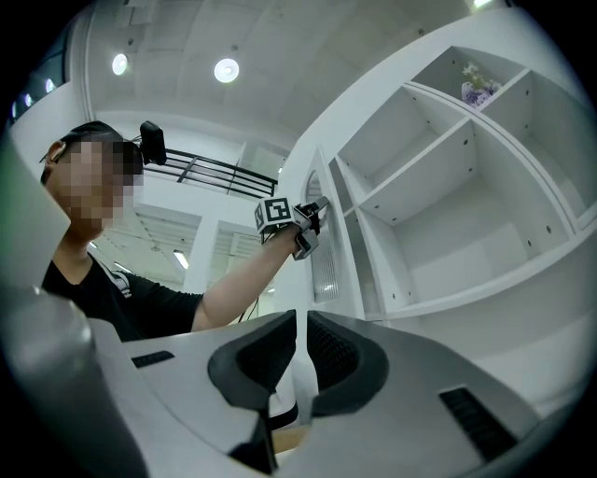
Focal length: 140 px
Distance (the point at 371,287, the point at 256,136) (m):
4.2
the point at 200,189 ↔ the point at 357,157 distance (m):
2.1
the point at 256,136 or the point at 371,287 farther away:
point at 256,136
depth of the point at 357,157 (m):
0.6
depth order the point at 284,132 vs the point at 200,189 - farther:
point at 284,132
